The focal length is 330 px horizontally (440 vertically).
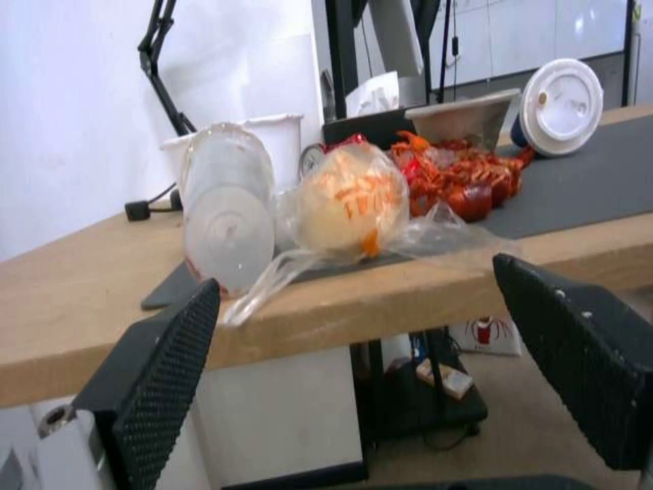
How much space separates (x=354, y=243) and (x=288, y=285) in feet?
0.158

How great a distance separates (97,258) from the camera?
0.400 meters

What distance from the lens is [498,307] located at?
193 millimetres

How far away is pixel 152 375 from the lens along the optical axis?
2.97 inches

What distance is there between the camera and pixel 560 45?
2437 mm

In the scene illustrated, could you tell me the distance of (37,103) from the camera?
790 millimetres

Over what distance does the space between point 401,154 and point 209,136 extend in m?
0.271

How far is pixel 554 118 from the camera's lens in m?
0.406

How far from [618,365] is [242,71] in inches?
32.84

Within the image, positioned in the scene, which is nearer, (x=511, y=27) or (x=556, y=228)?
(x=556, y=228)

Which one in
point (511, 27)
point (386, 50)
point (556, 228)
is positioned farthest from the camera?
point (511, 27)

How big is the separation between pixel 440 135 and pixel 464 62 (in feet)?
7.536

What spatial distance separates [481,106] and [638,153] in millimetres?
175

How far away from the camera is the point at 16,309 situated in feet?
0.913

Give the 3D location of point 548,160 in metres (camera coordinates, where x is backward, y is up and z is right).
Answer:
(-0.407, 0.085, 0.273)

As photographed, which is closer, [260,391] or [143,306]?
[143,306]

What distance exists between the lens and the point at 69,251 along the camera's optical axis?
18.81 inches

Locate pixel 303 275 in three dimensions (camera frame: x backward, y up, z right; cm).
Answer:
(-22.9, -1.2, -1.6)

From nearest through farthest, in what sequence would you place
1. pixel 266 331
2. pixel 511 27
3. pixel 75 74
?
pixel 266 331
pixel 75 74
pixel 511 27

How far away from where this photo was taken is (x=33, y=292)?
317mm

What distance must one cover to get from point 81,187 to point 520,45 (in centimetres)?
279.6

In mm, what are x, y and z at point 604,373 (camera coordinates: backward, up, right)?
(-72, -20, 60)

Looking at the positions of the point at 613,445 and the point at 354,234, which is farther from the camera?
the point at 354,234
